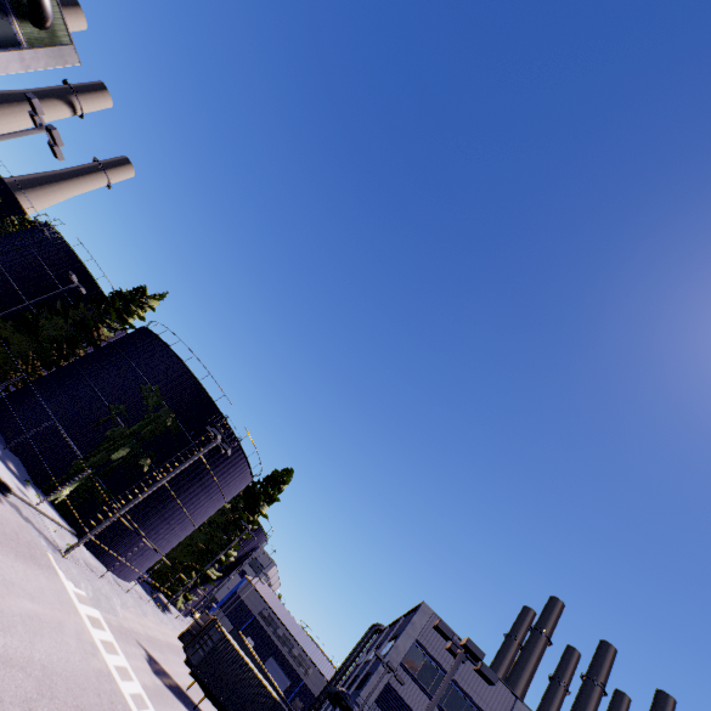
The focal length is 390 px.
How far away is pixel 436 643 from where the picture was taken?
28649mm

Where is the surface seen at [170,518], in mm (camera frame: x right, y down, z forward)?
(-14518, 12704, 29789)

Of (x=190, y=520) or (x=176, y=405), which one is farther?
(x=190, y=520)

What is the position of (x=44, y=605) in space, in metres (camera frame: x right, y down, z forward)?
(-12.39, 9.93, 14.96)

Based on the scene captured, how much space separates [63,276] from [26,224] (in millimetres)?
15720

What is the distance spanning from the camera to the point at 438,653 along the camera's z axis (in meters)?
28.3

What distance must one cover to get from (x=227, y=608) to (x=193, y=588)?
29400mm

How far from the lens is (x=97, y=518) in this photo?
1023 inches

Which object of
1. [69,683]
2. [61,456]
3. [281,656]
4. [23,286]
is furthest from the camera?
[281,656]

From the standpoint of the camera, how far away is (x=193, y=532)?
40282 millimetres

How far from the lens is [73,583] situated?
19.5 metres

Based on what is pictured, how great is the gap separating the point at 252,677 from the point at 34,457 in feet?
67.4

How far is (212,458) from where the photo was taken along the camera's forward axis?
3105 centimetres

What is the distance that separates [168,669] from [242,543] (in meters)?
22.7

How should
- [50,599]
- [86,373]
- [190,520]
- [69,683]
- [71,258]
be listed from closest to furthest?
[69,683] → [50,599] → [86,373] → [190,520] → [71,258]

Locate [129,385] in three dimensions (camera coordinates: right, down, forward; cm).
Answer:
(-1741, 234, 2912)

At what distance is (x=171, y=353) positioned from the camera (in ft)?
103

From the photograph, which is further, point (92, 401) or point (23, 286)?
point (23, 286)

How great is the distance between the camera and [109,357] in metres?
30.9

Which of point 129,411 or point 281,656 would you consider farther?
point 281,656

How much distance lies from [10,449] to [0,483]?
7.65 m

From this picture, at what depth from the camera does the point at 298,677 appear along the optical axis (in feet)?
210

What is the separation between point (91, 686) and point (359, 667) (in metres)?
33.5
